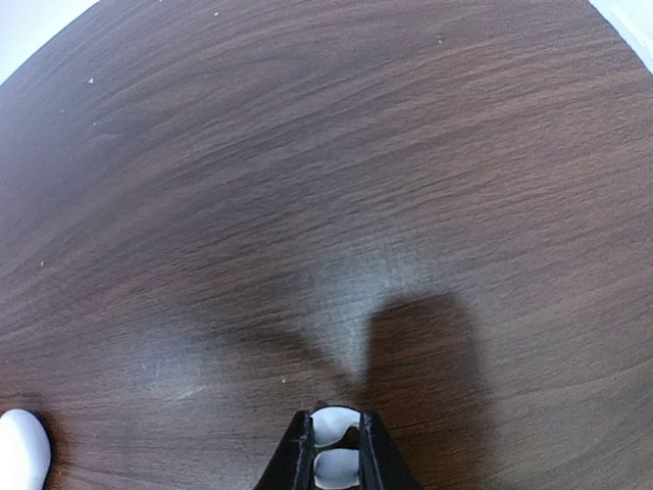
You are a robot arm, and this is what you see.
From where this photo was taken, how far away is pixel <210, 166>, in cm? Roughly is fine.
The camera sees pixel <210, 166> at a depth of 14 centimeters.
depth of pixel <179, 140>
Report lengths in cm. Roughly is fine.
Seen from the camera, pixel <179, 140> lies at a depth of 15 centimeters.
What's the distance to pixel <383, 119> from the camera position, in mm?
The z-distance from the camera to pixel <383, 119> is 131 millimeters.
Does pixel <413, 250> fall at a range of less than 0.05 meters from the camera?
no
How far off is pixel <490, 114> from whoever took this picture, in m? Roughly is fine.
Pixel <490, 114> sits 0.12 meters from the camera.
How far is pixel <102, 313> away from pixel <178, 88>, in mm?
Between pixel <102, 313> and pixel <178, 88>, the distance is 122 millimeters.
